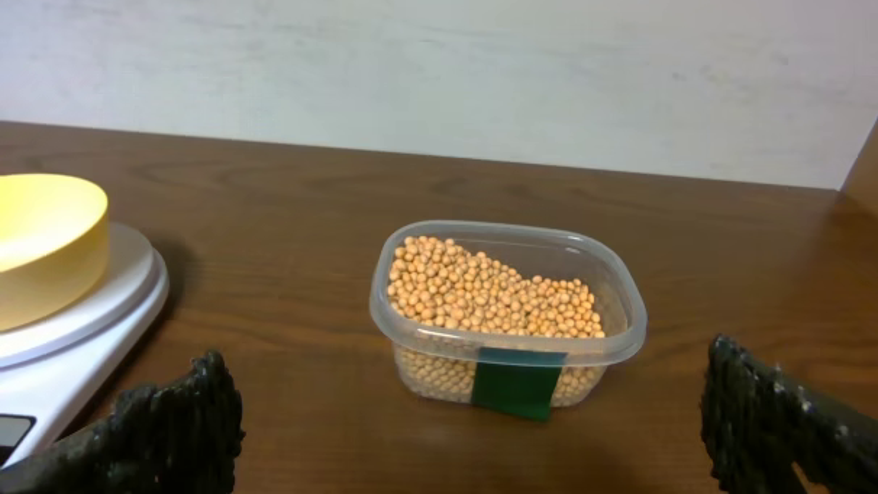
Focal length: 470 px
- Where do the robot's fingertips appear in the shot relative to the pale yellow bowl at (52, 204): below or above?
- Below.
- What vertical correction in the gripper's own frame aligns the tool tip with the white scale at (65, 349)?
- Down by 10.3 centimetres.
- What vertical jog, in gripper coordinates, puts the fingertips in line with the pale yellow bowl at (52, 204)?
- Down by 4.1 centimetres.
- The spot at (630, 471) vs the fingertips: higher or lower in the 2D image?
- Lower.
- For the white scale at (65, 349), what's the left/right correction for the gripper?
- Left by 22.8 centimetres.
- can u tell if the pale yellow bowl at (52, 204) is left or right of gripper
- Left.
